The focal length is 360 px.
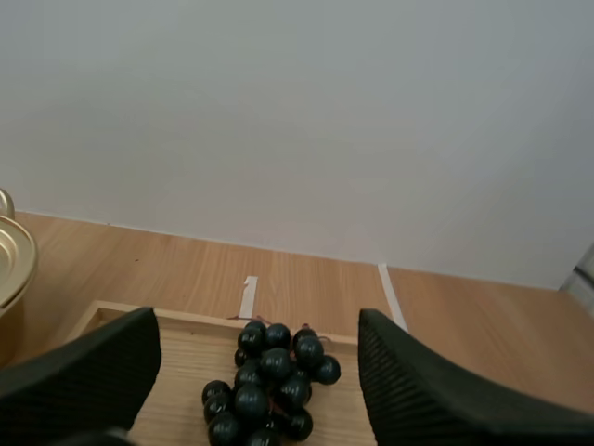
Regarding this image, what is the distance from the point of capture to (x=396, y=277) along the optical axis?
0.455 m

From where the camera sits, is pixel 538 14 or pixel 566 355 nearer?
pixel 538 14

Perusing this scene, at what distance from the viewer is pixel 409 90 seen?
357 mm

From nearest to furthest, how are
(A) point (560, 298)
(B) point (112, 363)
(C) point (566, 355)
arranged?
(B) point (112, 363) → (C) point (566, 355) → (A) point (560, 298)

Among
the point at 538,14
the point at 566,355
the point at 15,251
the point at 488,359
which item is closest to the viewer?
the point at 15,251

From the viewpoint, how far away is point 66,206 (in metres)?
0.429

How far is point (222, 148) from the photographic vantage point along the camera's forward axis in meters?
0.390

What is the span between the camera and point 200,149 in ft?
1.278

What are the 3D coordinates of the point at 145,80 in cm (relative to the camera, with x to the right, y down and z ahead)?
(-15.2, -14.4, 35.1)

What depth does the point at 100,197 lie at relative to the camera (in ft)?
1.384

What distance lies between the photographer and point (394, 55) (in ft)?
1.111

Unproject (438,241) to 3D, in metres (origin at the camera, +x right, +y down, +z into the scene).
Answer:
(0.176, 0.018, 0.454)

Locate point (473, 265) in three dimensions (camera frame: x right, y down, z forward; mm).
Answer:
(231, 51, 473)

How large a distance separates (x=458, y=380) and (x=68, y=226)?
0.471 m

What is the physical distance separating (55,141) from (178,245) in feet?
0.565

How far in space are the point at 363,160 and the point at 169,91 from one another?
0.214 metres

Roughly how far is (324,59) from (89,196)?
1.013ft

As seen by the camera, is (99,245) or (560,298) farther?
(560,298)

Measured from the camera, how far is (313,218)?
1.432 ft

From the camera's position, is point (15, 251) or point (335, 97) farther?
point (335, 97)

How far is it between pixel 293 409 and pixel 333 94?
28.3 centimetres

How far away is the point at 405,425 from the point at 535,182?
43.1cm

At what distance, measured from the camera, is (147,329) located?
0.350 ft
